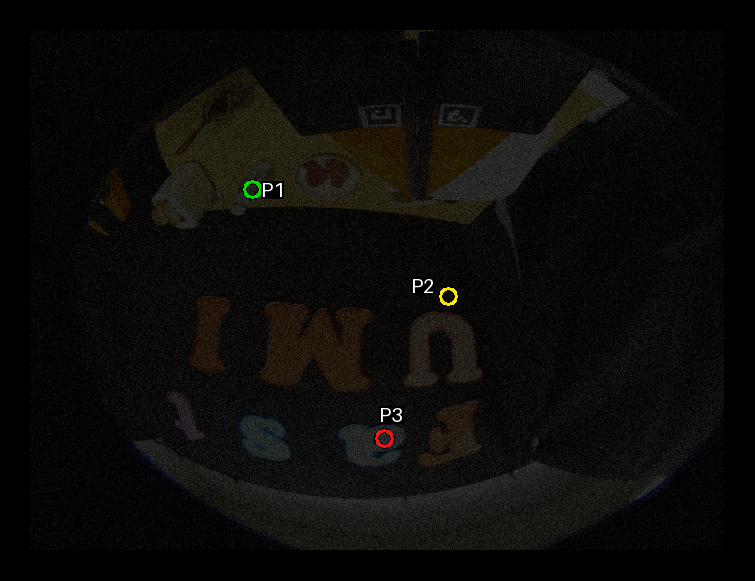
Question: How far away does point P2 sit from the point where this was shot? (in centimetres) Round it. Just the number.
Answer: 91

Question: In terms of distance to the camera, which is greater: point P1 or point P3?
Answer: point P3

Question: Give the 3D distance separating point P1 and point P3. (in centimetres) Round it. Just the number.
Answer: 98

